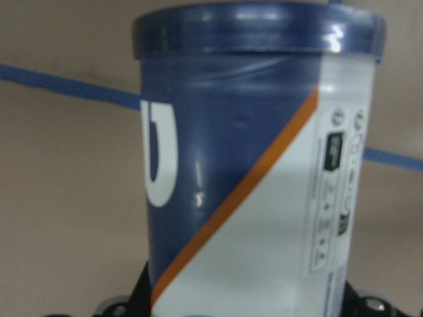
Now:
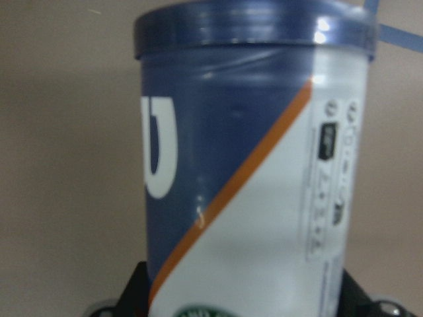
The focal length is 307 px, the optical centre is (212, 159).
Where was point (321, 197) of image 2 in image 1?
moved
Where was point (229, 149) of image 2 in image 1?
moved
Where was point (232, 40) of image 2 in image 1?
moved
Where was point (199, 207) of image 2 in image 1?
moved
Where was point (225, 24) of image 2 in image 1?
moved
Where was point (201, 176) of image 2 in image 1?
moved
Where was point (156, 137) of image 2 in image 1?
moved
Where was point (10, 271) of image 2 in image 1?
out of view
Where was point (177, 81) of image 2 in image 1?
moved
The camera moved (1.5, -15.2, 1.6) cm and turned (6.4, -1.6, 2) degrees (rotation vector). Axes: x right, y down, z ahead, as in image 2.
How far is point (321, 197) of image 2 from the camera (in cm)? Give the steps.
In image 1: it moved, so can't triangulate
Estimated depth ~ 10.7 cm
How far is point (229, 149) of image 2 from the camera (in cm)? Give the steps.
In image 1: it moved, so can't triangulate
Estimated depth ~ 8.2 cm
